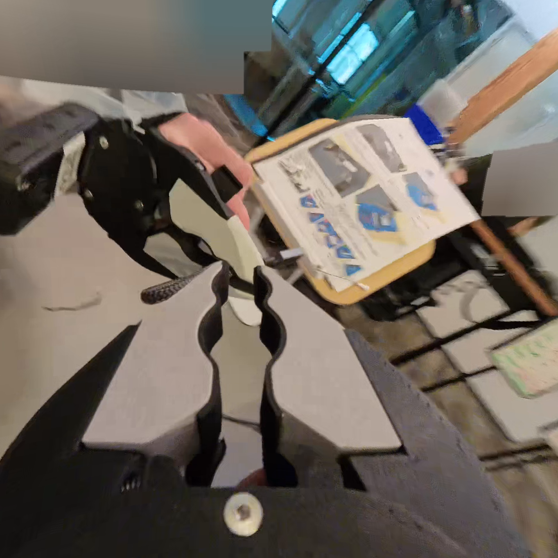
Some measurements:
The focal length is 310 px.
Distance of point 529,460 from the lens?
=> 96.2 inches
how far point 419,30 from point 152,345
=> 218.2 inches
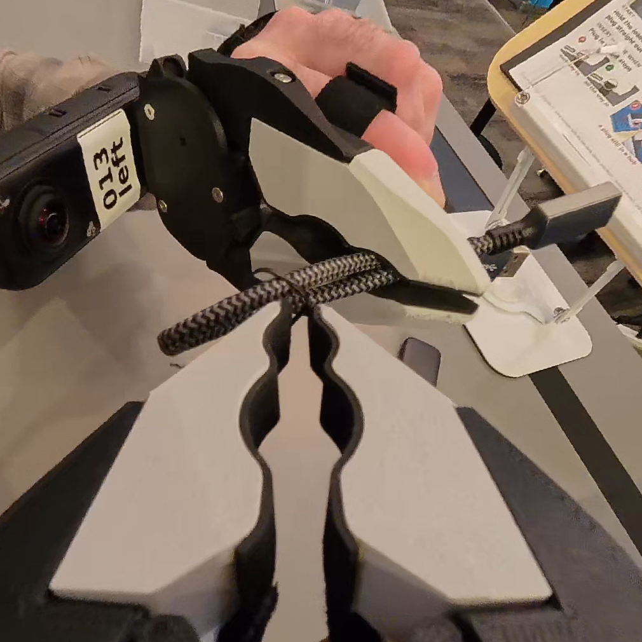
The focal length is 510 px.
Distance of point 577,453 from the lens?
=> 20.4 inches
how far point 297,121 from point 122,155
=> 3.4 inches
